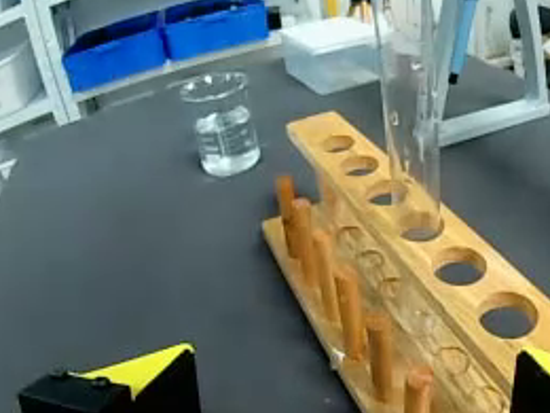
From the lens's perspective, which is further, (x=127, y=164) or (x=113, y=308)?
(x=127, y=164)

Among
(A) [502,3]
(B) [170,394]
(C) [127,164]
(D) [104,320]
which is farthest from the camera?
(A) [502,3]

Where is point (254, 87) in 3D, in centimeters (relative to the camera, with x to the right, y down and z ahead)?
(-3.1, -16.5, 61.2)

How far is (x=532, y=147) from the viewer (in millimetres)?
368

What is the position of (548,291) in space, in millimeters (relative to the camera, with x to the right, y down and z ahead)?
(167, 55, 236)

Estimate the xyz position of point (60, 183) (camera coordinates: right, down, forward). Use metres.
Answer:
(-0.260, -0.026, 0.493)

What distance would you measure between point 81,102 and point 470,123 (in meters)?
1.794

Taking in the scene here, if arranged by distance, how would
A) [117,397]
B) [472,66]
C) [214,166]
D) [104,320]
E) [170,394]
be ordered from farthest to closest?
[472,66], [214,166], [104,320], [170,394], [117,397]

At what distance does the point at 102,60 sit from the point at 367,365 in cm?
169.5

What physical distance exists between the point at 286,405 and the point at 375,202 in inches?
4.61

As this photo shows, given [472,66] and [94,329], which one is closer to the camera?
[94,329]

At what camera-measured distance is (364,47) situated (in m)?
0.528

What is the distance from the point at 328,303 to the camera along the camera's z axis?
240 millimetres

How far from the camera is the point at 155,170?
1.536ft

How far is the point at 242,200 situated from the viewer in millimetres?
388

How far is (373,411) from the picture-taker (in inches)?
7.60

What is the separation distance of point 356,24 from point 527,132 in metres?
0.289

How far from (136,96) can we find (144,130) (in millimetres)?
1648

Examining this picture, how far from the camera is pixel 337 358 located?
8.87 inches

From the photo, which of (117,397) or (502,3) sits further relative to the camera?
(502,3)

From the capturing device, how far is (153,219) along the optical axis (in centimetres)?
39.1

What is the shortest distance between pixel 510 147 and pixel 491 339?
303mm

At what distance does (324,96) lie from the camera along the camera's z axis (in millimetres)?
546
